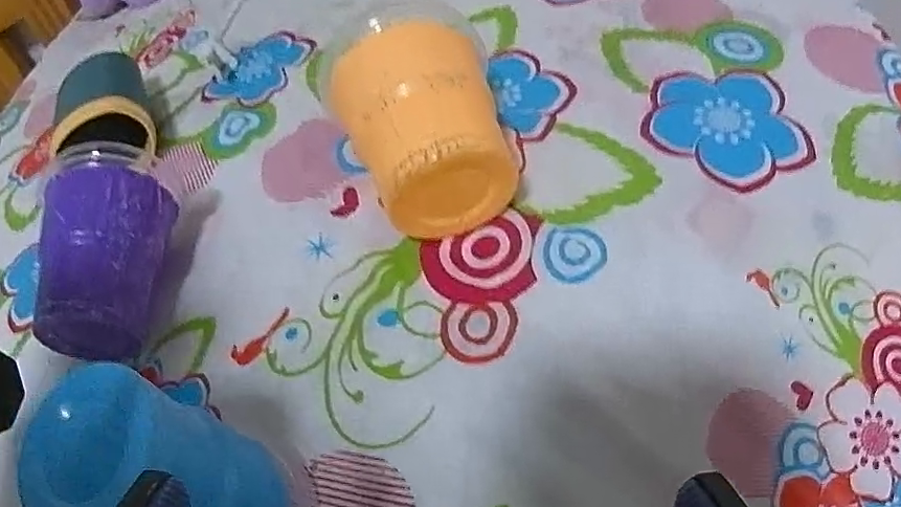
compared to the orange cup at (x=409, y=93), the blue cup at (x=107, y=424) is more to the left in this shot.
Carrying the orange cup at (x=409, y=93) to the purple cup at (x=107, y=221) means a horizontal move to the left in the frame.
toward the blue cup at (x=107, y=424), the camera-relative depth direction for the purple cup at (x=107, y=221): closer
